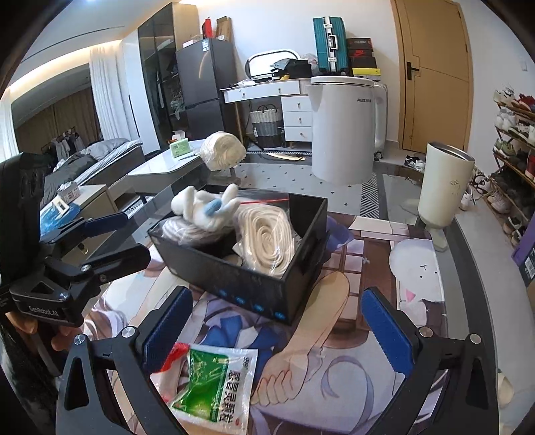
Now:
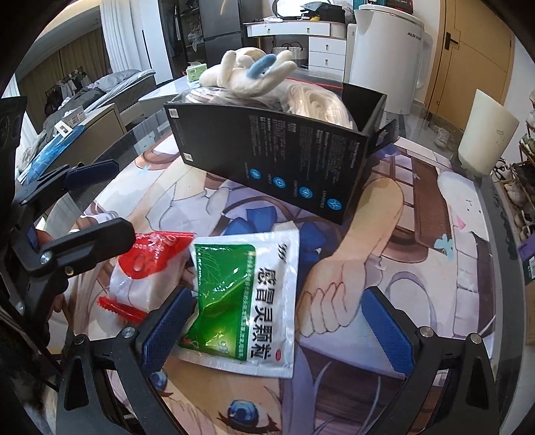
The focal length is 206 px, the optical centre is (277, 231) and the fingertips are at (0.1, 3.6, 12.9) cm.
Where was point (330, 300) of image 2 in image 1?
[281, 382]
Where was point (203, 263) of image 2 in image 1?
[192, 363]
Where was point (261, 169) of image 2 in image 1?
[226, 290]
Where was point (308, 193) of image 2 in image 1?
[261, 308]
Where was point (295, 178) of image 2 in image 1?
[249, 298]
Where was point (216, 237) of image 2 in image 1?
[202, 346]
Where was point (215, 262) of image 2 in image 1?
[202, 363]
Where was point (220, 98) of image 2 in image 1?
[187, 237]
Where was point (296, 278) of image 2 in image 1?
[253, 376]
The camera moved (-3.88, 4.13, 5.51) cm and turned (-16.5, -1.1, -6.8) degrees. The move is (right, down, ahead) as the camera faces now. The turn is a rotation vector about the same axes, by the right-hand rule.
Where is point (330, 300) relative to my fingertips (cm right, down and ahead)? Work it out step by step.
Match in image 1: (281, 382)
Lens distortion: too large to triangulate
Estimated depth ~ 11.6 cm
Right of the camera ~ 3.2 cm
Down from the camera ~ 4.1 cm
From the fingertips = (right, down, depth) - fingertips = (3.2, 4.1, 11.6) - (0.1, 3.6, 12.9) = (3.1, 0.5, -1.3) cm
Is that point where the fingertips would close? maybe
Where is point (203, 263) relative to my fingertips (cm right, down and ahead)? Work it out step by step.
Match in image 1: (192, 363)
Lens distortion: too large to triangulate
Estimated depth ~ 11.4 cm
Right of the camera ~ -4.4 cm
Down from the camera ~ 1.8 cm
From the fingertips = (right, down, depth) - fingertips = (-4.4, 1.8, 11.4) - (0.1, 3.6, 12.9) = (-4.5, -1.8, -1.5) cm
Is that point where the fingertips would close? no
